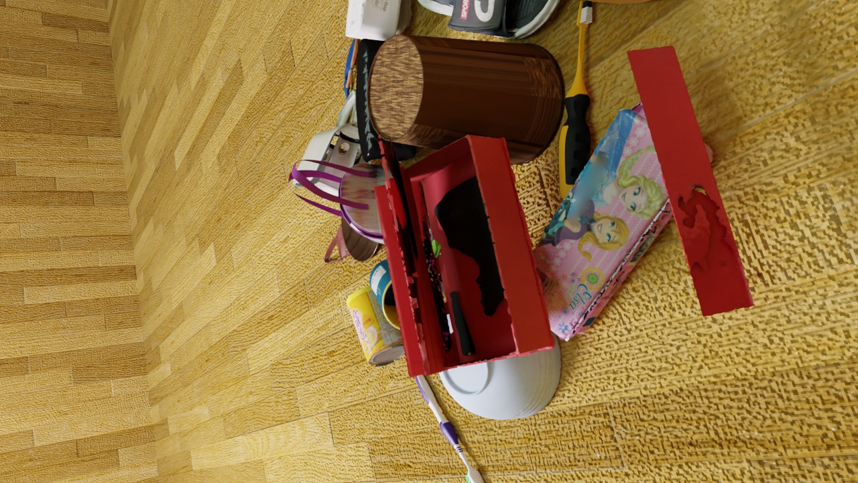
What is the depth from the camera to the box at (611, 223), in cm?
56.8
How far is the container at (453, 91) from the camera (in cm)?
63.6
